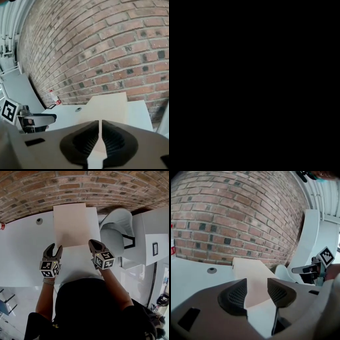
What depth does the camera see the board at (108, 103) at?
About 301 millimetres.

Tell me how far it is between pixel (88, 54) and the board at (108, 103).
Straight line: 310 millimetres.

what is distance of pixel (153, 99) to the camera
Depth: 222 millimetres.

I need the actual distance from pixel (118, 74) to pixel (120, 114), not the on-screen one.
217 millimetres or so.

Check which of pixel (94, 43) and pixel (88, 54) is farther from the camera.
Pixel (88, 54), by depth.

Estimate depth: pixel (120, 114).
Looks like 199 millimetres.

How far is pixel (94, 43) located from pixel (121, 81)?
About 266 millimetres.

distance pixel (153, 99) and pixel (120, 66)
Roughly 301 millimetres.

